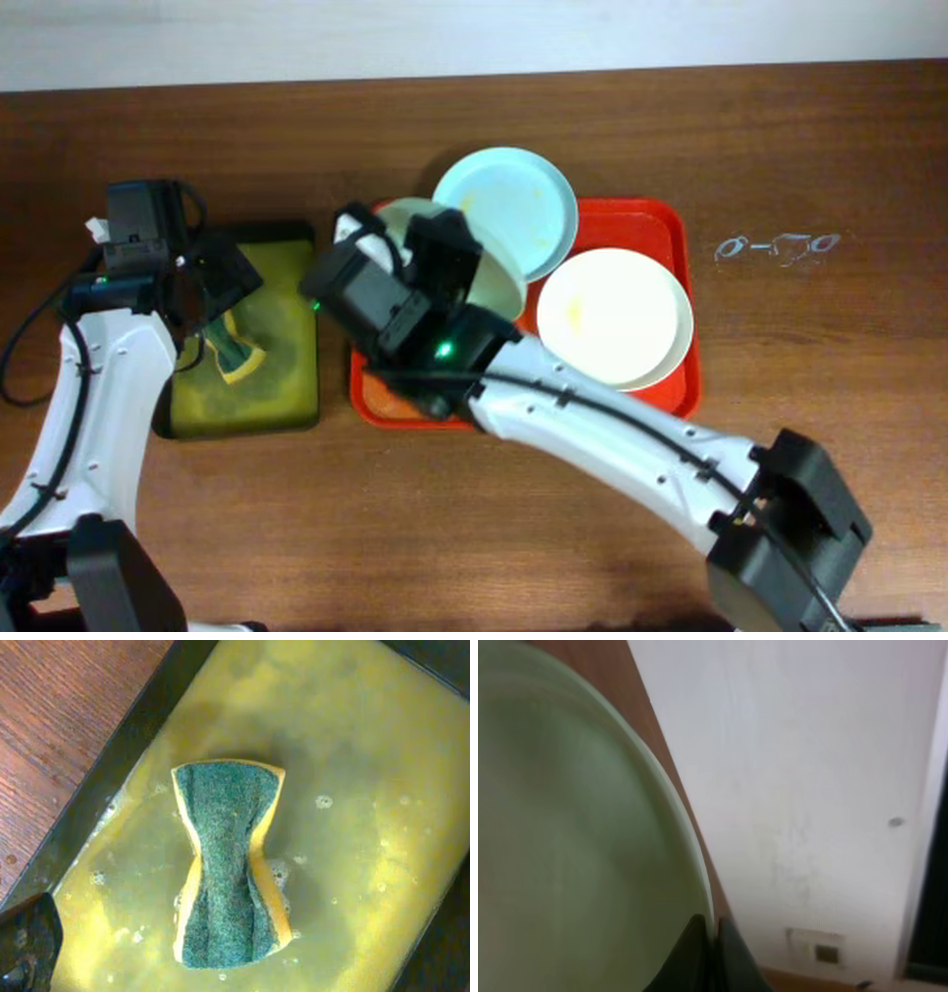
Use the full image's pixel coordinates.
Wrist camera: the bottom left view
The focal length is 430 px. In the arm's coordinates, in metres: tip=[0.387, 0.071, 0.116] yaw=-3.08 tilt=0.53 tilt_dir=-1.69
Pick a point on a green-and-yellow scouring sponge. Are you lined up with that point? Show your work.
Green-and-yellow scouring sponge: pixel (229, 860)
Going straight down, the gripper lands at: (247, 854)
Gap right in the picture ≈ -0.008 m
Gap up in the picture ≈ -0.003 m
Picture right, in the arm's axes = (cos(yaw), sin(yaw)) = (cos(-3.08), sin(-3.08)) = (-0.998, -0.062)
Picture up, in the arm's axes = (-sin(yaw), cos(yaw)) = (0.062, -0.998)
Move = gap right × picture right + gap up × picture up = -0.008 × (-0.998, -0.062) + (-0.003) × (0.062, -0.998) = (0.008, 0.003) m
Goal = tip + move = (0.387, 0.071) + (0.008, 0.003) = (0.395, 0.074) m
Distance to move = √(0.008² + 0.003²) = 0.009 m
Lined up (within 0.02 m)? 0.009 < 0.02, so yes
